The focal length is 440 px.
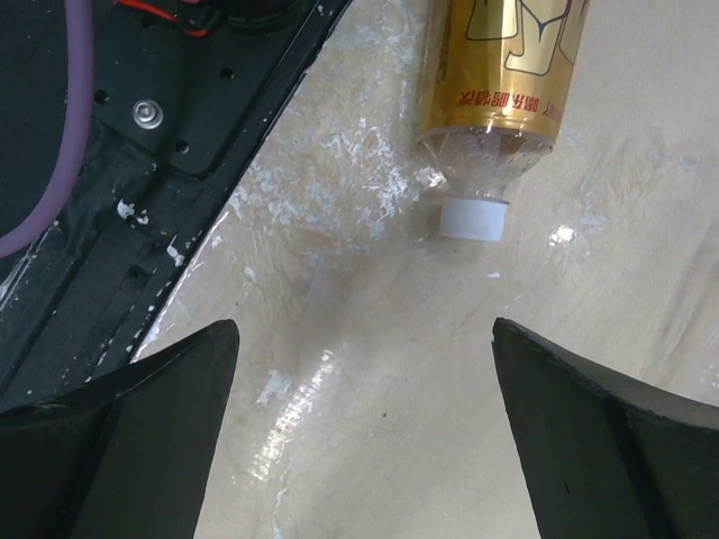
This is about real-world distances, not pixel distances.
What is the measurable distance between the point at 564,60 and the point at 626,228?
0.12 meters

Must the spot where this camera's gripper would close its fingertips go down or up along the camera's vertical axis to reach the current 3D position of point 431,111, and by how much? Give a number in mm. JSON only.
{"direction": "up", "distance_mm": 92}

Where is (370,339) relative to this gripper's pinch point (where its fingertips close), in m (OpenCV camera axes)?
(0.002, 0.016, 0.091)

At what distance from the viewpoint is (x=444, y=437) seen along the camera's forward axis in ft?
0.83

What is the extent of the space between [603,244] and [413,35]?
15.8cm

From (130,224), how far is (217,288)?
0.05 m

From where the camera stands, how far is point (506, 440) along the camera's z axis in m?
0.26

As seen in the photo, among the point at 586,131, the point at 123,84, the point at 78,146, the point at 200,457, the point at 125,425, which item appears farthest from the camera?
the point at 586,131

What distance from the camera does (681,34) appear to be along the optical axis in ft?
0.82

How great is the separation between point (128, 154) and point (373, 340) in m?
0.15

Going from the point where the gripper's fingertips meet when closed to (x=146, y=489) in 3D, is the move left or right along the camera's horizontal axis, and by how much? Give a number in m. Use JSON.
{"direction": "left", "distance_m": 0.044}

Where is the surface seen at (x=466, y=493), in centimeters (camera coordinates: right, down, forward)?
(5.8, 12.8, 25.8)

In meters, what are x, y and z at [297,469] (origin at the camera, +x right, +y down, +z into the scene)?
(-0.039, 0.106, 0.242)

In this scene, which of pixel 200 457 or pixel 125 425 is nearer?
pixel 125 425

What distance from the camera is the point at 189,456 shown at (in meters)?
0.11

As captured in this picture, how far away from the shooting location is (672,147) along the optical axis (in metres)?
0.26

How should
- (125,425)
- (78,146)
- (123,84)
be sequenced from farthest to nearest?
(123,84), (78,146), (125,425)

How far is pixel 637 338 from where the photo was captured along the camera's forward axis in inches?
10.42

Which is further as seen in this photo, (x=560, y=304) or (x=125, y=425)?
(x=560, y=304)

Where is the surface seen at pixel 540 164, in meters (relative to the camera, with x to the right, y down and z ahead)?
(0.096, -0.062, 0.244)

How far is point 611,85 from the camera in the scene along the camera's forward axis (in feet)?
0.81

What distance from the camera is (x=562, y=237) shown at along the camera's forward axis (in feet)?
0.82

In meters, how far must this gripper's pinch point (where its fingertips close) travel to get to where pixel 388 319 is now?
0.09

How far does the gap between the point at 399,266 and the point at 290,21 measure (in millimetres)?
132

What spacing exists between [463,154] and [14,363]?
0.766 ft

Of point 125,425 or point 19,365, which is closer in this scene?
point 125,425

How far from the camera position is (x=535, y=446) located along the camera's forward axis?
112 mm
